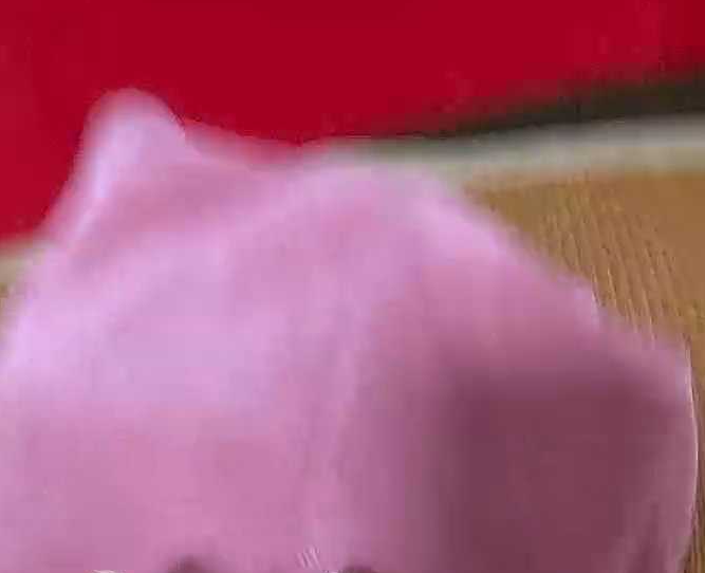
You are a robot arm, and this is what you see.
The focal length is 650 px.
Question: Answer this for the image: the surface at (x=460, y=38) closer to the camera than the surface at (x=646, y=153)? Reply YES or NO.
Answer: NO

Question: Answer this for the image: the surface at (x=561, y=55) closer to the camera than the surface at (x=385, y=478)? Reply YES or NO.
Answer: NO

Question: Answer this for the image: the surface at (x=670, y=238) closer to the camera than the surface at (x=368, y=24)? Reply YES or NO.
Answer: YES

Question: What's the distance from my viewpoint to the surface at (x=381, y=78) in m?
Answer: About 0.360 metres

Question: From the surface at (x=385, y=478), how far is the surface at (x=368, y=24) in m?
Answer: About 0.291 metres

